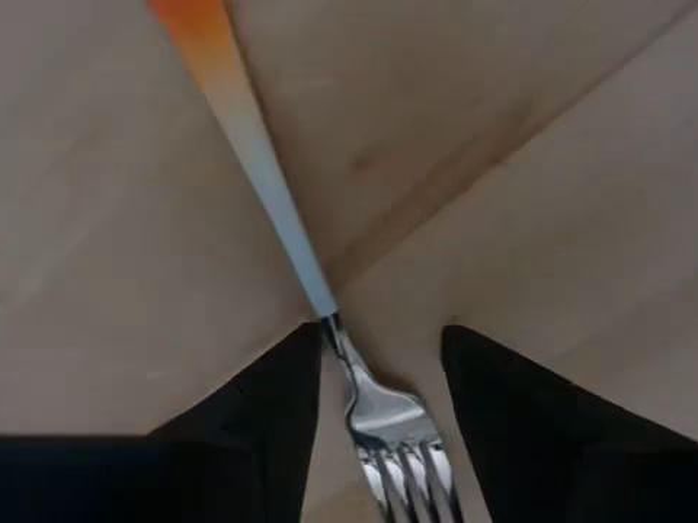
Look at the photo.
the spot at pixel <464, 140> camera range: 9.3 cm
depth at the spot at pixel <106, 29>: 8.6 cm
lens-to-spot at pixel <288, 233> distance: 10.1 cm
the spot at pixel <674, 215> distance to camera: 9.8 cm
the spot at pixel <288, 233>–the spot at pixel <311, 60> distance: 3.5 cm
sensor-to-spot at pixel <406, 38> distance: 8.6 cm
